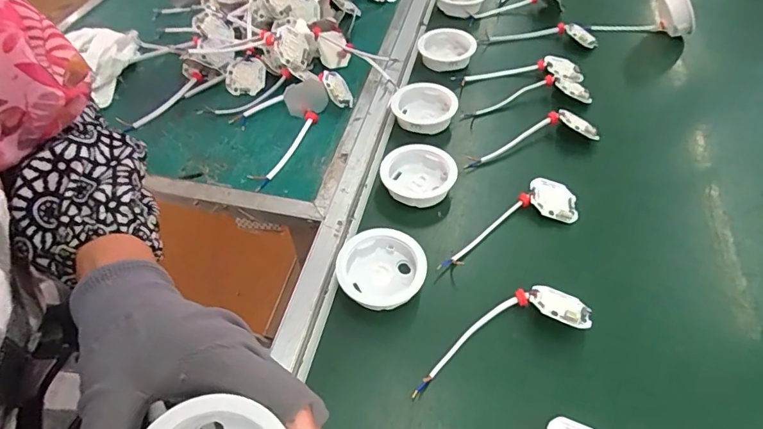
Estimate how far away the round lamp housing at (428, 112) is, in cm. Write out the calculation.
Opposite edges: (389, 105), (458, 105)
Real span ≈ 7.8 cm
Span in the image = 458 - 389 = 69 px
Focal length ≈ 480 px
Depth = focal length * real span / span in the image = 480 * 7.8 / 69 = 54.3 cm
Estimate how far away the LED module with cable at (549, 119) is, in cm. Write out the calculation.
Opposite edges: (465, 166), (599, 138)
Real span ≈ 14.8 cm
Span in the image = sqrt((599 - 465)^2 + (166 - 138)^2) = 137 px
Depth = focal length * real span / span in the image = 480 * 14.8 / 137 = 51.9 cm
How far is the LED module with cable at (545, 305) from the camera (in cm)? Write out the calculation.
Opposite edges: (411, 396), (592, 322)
Real span ≈ 15.0 cm
Span in the image = sqrt((592 - 411)^2 + (396 - 322)^2) = 196 px
Depth = focal length * real span / span in the image = 480 * 15.0 / 196 = 36.7 cm
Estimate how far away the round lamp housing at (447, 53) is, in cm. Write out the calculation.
Opposite edges: (417, 47), (477, 47)
Real span ≈ 7.8 cm
Span in the image = 477 - 417 = 60 px
Depth = focal length * real span / span in the image = 480 * 7.8 / 60 = 62.4 cm
